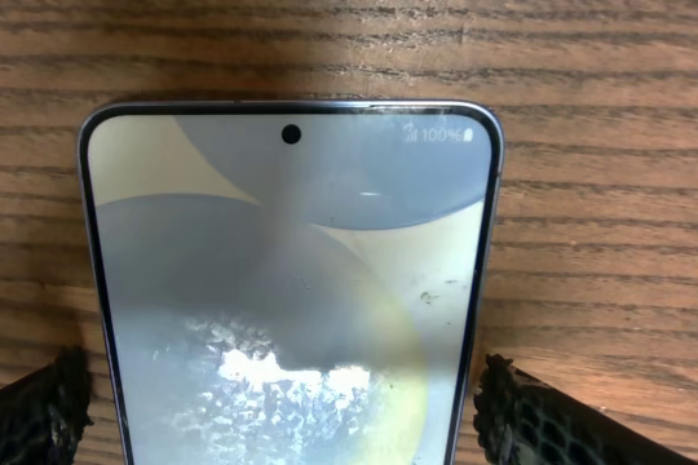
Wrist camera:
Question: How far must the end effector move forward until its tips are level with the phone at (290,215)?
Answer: 0.7 cm

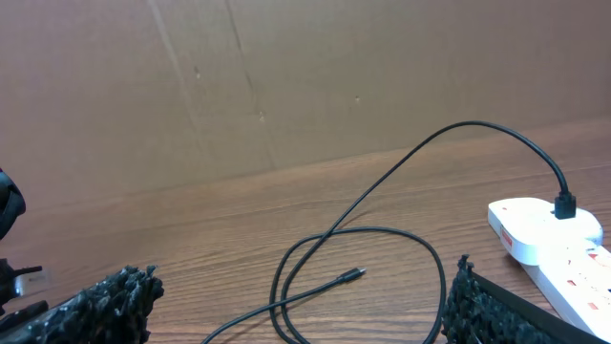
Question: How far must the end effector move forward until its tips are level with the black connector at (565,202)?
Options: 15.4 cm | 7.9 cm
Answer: 15.4 cm

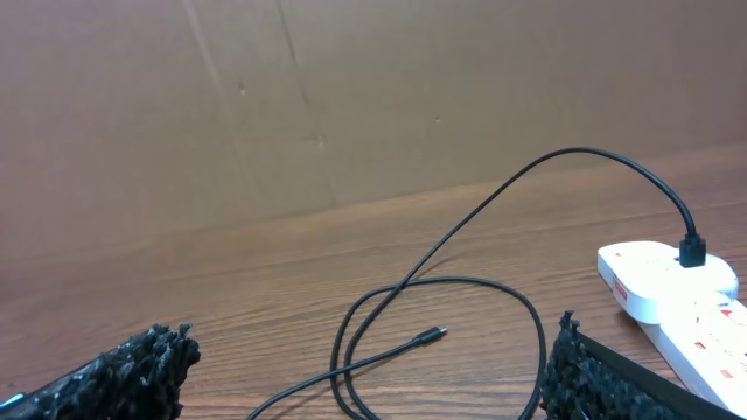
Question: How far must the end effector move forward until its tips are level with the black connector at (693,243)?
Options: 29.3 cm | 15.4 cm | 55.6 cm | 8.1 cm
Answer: 15.4 cm

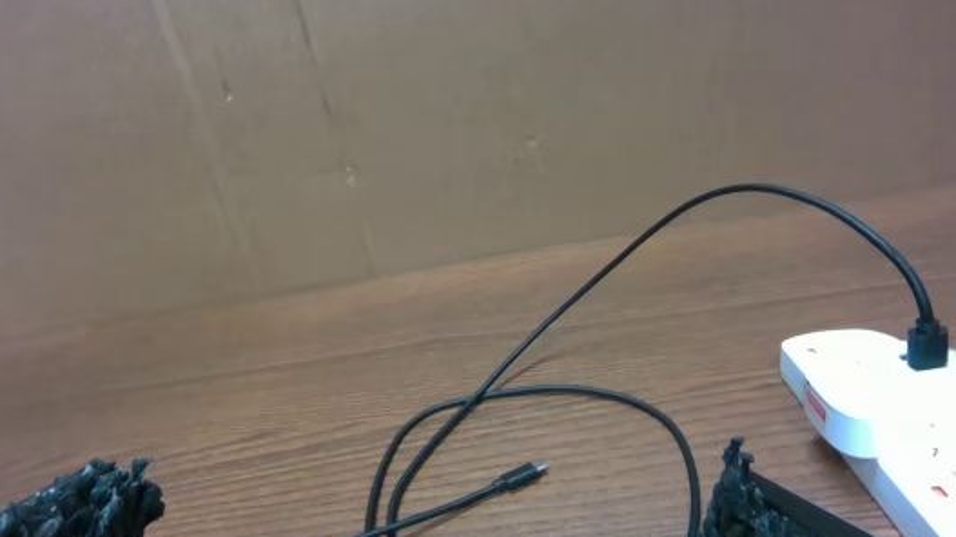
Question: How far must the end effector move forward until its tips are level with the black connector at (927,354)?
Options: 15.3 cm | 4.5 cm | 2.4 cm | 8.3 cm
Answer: 15.3 cm

